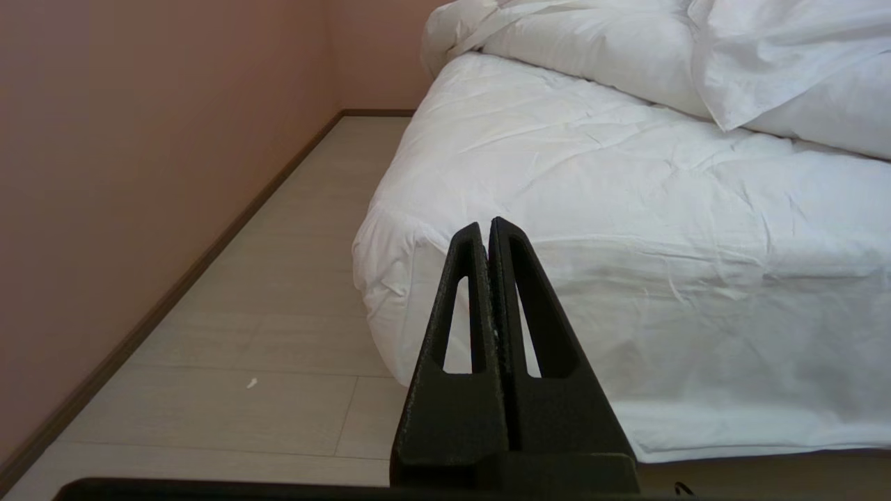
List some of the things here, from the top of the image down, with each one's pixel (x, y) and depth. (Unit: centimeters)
1. white duvet: [819, 71]; 54.4 cm
2. white duvet: [727, 293]; 45.2 cm

